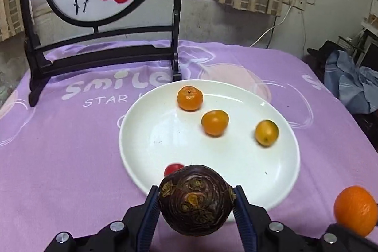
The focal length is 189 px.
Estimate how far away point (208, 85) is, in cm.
33.4
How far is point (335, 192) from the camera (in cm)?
23.8
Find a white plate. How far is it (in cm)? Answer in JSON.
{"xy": [150, 154], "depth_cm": 24.8}
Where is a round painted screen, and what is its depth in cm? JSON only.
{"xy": [100, 4], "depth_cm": 25.4}
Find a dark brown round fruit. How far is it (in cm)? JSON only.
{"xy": [197, 206], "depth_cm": 10.0}
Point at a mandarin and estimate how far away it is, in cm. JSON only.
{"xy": [189, 99], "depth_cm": 29.8}
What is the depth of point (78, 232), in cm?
17.2
